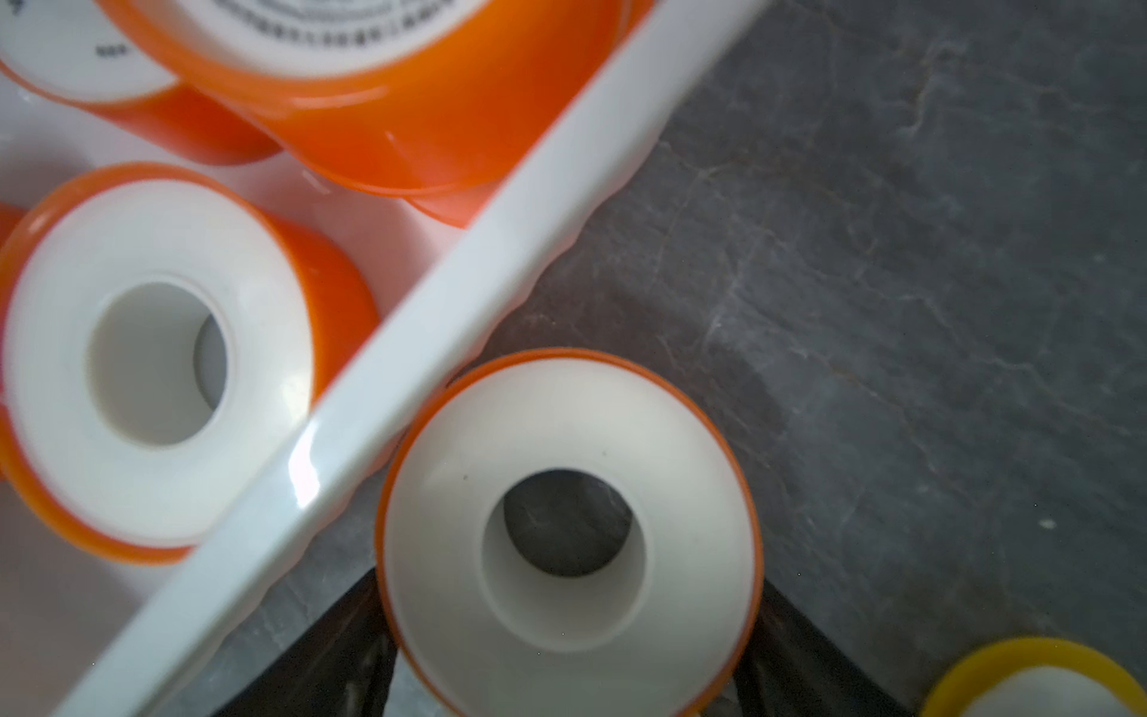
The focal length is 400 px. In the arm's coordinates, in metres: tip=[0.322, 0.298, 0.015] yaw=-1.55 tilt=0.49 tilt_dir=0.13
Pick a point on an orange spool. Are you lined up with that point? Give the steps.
Orange spool: at (332, 324)
Where the gripper would land: (563, 585)
Offset right in the picture ≈ -0.046 m
Offset up in the picture ≈ 0.055 m
Picture right, in the arm's axes = (cos(yaw), sin(yaw)) = (cos(-1.55), sin(-1.55)) = (0.021, -1.000)
Picture up, in the arm's axes = (-sin(yaw), cos(yaw)) = (1.000, 0.021)
Move = offset right * picture right + offset up * picture up = -0.046 * (0.021, -1.000) + 0.055 * (1.000, 0.021) = (0.054, 0.047) m
Goal = tip + move = (0.322, 0.298) + (0.054, 0.047) = (0.376, 0.345) m
Length of the move = sqrt(0.054^2 + 0.047^2) = 0.072 m
Lined up (within 0.02 m)? 0.072 >= 0.02, so no
